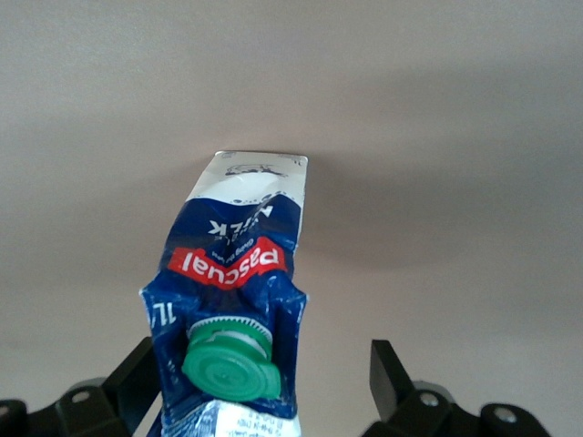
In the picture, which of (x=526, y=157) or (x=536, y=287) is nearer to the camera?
(x=526, y=157)

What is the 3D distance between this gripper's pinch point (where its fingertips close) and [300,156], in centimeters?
15.7

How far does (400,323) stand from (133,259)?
0.26 meters

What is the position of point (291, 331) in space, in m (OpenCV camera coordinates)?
(-0.001, 0.039, 0.123)

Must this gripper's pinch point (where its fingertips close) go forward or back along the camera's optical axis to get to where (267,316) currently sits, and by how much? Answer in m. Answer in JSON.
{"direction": "back", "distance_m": 0.044}

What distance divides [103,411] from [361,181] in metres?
0.23

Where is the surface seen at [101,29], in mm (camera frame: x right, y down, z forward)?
(-135, -134, 245)

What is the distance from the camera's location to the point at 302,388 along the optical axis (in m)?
0.39

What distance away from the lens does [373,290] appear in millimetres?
332

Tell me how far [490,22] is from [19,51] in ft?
1.09

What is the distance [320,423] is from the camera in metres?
0.42

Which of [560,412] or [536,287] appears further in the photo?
[560,412]

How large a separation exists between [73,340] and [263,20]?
1.205 feet

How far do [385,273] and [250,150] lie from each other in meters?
0.16

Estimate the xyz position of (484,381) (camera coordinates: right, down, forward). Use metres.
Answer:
(0.206, 0.175, 0.377)

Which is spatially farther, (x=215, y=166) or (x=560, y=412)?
(x=560, y=412)

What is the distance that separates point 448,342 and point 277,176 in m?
0.27

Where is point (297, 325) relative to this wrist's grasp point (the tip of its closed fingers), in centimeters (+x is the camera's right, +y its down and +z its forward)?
(1.2, -2.3, -4.1)

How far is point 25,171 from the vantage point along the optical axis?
293 millimetres

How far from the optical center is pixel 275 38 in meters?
0.24

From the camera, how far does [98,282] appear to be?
340 mm

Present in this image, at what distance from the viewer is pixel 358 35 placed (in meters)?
0.24

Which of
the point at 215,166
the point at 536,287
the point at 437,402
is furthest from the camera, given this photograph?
the point at 536,287

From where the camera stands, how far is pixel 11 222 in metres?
0.32

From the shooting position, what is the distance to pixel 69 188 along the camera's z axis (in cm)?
29.8

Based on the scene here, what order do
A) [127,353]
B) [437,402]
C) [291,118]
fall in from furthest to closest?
[127,353]
[291,118]
[437,402]

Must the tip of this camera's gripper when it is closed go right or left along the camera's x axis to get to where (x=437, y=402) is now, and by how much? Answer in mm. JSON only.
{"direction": "right", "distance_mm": 53}
